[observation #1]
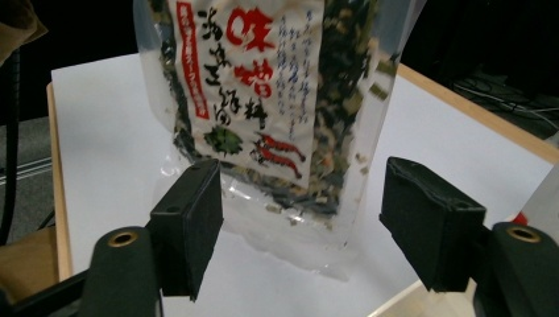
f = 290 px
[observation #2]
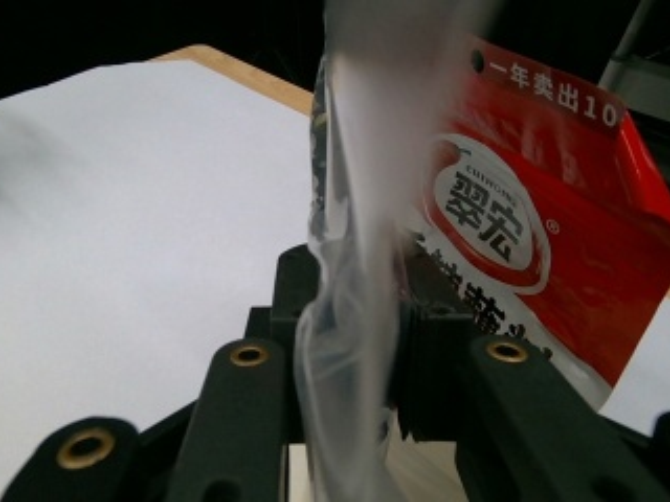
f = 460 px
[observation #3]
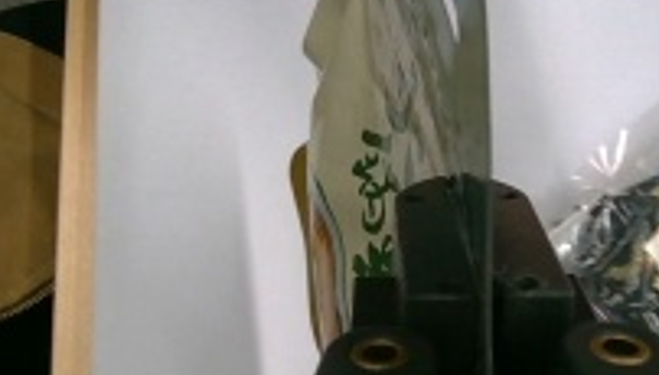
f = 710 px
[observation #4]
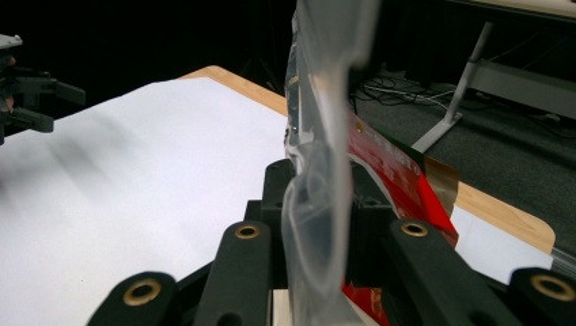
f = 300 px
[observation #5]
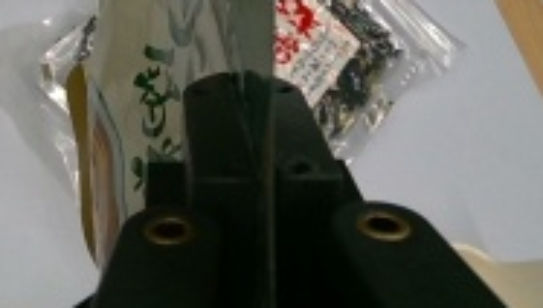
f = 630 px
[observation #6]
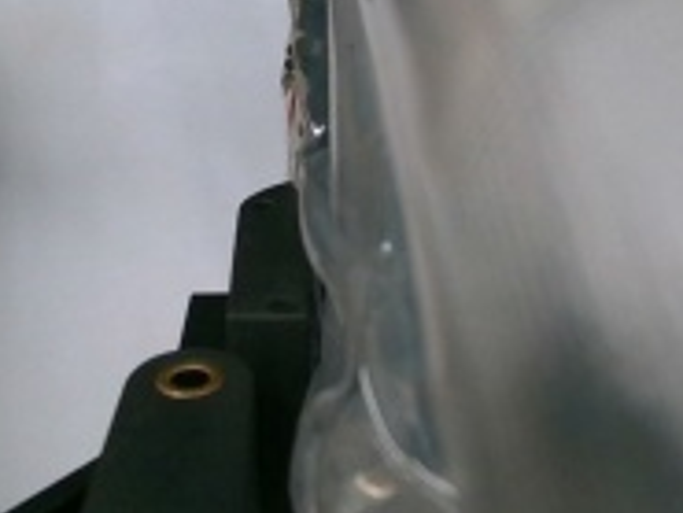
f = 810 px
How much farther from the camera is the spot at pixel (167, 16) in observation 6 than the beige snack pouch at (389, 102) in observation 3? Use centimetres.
37.9 cm

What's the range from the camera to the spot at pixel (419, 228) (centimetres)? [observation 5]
7.4 cm

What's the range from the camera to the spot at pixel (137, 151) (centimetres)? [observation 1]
34.3 cm

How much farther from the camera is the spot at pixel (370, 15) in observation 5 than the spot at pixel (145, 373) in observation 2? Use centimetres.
11.0 cm

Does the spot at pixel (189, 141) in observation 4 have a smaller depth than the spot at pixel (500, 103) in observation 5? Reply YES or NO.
NO

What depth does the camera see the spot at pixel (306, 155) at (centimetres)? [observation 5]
8.5 cm

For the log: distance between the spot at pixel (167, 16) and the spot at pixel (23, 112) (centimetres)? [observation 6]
11.7 cm

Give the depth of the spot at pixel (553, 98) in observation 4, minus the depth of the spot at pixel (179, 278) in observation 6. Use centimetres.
96.5 cm

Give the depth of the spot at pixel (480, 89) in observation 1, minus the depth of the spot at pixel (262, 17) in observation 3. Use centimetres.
144.2 cm

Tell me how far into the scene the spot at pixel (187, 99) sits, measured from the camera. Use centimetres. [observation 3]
29.8 cm

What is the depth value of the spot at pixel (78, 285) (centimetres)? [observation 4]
33.5 cm

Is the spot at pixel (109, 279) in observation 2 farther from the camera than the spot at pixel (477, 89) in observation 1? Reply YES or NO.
NO

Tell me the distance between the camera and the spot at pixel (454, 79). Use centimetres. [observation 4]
194.9 cm

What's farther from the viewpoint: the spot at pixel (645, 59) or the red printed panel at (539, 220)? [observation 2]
the spot at pixel (645, 59)

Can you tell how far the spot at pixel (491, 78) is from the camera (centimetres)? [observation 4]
144.6 cm

